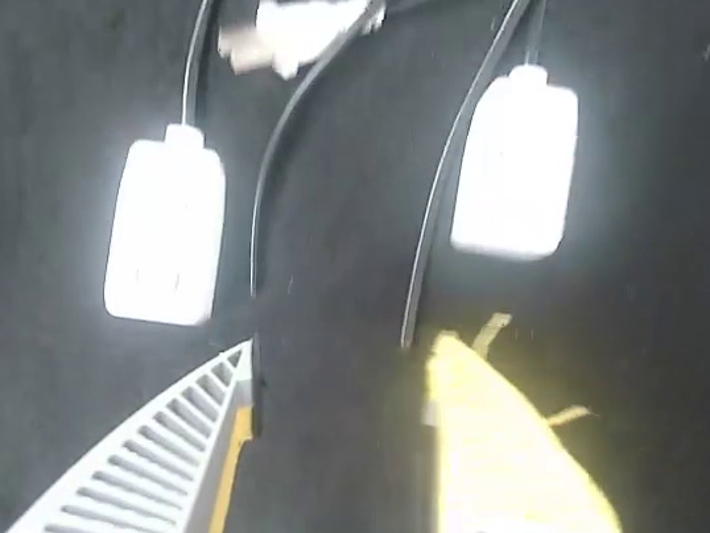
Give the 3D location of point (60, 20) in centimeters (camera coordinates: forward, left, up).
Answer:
(18.9, 9.4, 7.9)

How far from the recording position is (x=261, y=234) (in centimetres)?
19.2

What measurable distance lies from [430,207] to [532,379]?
0.07 m

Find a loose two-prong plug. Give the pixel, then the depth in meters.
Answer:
[297, 27], 0.191 meters

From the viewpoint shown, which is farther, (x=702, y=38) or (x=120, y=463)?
(x=702, y=38)

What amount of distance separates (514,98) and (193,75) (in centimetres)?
10.0

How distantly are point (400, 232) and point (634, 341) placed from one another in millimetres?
85

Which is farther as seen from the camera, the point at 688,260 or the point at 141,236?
the point at 688,260

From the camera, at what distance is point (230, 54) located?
0.19 m

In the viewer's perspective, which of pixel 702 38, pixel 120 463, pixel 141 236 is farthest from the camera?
pixel 702 38

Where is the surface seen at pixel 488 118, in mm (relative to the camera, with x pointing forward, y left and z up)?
(189, -41, 46)

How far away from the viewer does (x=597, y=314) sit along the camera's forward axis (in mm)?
202

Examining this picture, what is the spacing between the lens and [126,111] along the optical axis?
0.618 feet

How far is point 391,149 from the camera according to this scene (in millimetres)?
196

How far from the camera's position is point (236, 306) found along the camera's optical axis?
192 millimetres

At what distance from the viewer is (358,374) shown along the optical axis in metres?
0.19

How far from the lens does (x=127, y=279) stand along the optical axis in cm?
17.9

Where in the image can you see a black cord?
[255,236]

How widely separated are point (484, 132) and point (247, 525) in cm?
14.6
